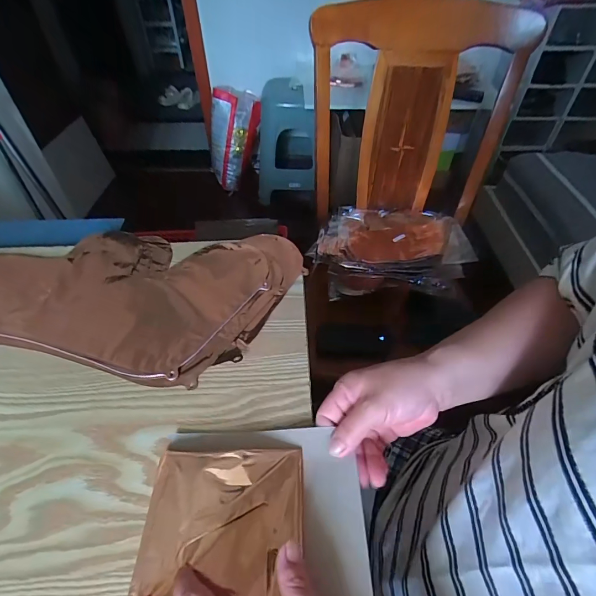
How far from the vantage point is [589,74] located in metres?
1.906

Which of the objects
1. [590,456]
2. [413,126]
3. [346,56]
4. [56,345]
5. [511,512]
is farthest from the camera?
[346,56]

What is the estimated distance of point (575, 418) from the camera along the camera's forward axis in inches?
8.27

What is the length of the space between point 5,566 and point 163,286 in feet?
0.964

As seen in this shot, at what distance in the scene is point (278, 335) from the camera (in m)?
0.401

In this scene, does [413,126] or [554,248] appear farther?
[554,248]

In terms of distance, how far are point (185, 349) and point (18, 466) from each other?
6.74 inches

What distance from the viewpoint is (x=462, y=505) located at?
0.281 metres

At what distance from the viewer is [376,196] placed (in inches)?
39.88

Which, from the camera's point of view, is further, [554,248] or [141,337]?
[554,248]

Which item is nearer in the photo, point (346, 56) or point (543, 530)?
point (543, 530)

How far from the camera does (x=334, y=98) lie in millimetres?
1620

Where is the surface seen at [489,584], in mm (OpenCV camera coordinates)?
(128, 191, 236)

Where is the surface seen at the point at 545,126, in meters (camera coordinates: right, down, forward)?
(1.399, -0.968, 1.999)

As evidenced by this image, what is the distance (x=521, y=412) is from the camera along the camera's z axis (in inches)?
11.48

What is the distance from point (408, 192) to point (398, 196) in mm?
31

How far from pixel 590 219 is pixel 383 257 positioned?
1.533 meters

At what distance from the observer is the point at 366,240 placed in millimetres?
860

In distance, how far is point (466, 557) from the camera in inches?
10.20

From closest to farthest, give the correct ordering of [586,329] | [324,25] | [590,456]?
[590,456]
[586,329]
[324,25]

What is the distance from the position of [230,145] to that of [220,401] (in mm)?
1934

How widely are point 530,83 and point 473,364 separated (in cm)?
223.2

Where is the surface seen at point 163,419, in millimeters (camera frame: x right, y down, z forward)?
(-128, 115, 337)
